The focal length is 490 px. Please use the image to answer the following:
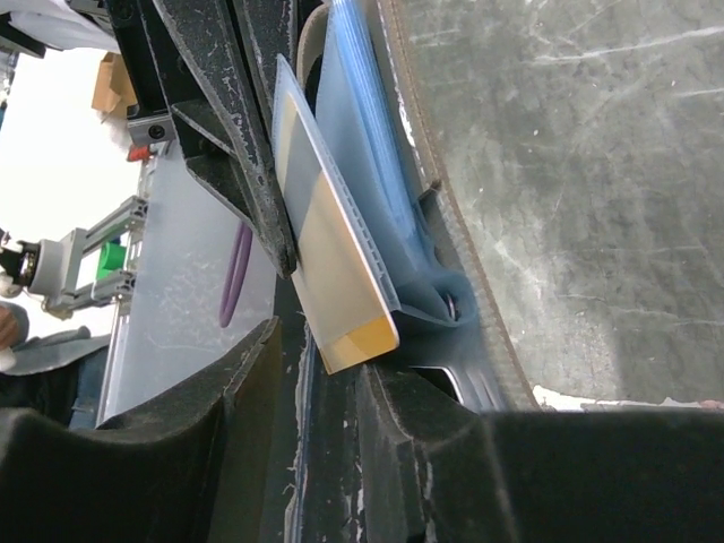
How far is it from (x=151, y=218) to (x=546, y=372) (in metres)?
0.646

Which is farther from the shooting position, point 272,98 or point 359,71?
point 272,98

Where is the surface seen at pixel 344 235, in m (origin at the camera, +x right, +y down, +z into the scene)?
(-0.004, -0.007, 0.097)

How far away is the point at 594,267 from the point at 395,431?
8.35 inches

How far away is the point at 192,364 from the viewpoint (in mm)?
523

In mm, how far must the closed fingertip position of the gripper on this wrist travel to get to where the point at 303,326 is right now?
247

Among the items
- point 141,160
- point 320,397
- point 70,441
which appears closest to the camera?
point 70,441

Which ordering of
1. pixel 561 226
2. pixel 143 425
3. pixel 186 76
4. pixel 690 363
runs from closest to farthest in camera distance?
pixel 143 425 → pixel 186 76 → pixel 690 363 → pixel 561 226

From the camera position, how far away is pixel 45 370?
36.81 inches

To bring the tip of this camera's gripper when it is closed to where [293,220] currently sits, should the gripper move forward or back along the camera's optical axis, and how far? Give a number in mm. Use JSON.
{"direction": "back", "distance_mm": 21}

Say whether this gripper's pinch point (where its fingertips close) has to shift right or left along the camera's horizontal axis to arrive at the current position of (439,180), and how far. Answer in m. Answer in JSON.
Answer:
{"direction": "right", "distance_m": 0.028}

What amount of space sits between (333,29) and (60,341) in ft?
3.606

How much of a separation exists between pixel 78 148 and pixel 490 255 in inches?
96.58

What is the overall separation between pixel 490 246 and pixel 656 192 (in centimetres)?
8.8

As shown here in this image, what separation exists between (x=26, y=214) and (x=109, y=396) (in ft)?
5.633

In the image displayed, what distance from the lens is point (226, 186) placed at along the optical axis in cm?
17.0

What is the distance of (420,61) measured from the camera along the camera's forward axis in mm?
374

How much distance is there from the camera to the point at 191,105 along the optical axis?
0.164 meters

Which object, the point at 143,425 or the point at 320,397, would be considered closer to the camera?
the point at 143,425

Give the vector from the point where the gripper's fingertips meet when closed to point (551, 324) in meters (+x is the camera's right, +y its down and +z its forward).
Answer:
(0.111, 0.009, 0.107)

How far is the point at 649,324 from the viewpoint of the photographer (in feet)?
0.736

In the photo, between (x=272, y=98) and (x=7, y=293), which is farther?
(x=7, y=293)

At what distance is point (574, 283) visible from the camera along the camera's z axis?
0.252 metres

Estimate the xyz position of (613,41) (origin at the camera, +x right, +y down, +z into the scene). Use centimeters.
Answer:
(13.3, -12.2, 26.5)

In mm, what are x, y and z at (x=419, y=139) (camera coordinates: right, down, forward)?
(10, -24, 90)

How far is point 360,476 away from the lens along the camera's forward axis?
0.323m

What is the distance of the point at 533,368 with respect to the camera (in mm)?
258
